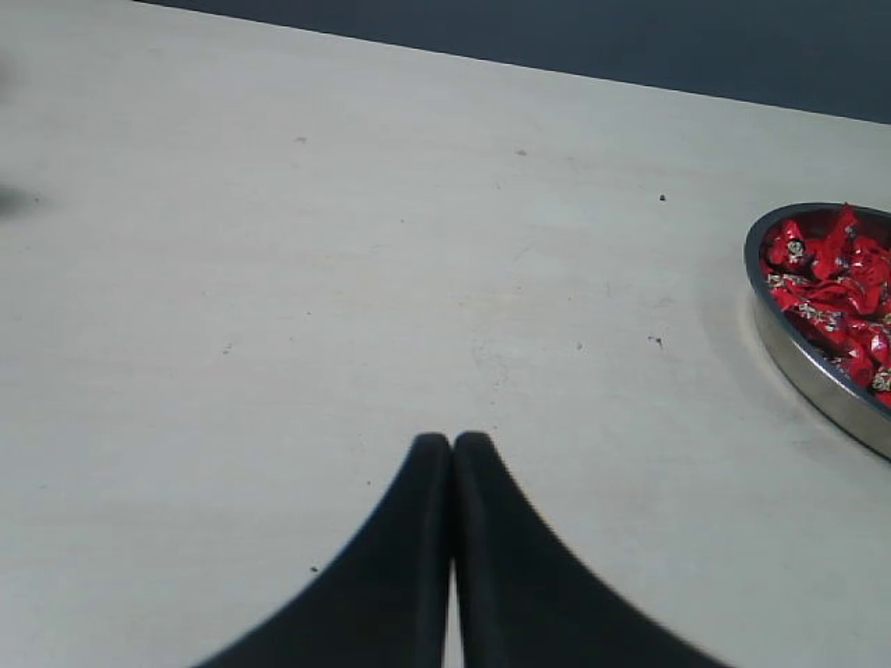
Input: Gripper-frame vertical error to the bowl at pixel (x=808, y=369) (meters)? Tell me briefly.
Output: The gripper should go 0.092 meters down.
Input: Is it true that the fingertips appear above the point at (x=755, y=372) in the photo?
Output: No.
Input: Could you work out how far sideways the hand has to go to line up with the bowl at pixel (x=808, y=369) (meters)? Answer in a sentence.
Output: The lateral shift required before the jaws line up with the bowl at pixel (x=808, y=369) is 0.195 meters right.
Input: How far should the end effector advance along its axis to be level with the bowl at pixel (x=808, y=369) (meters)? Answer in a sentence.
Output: Projected onto the approach axis, the distance from the fingertips to the bowl at pixel (x=808, y=369) comes to 0.235 meters.
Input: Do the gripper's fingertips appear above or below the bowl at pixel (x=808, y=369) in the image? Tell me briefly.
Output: In the image, the gripper's fingertips are below the bowl at pixel (x=808, y=369).
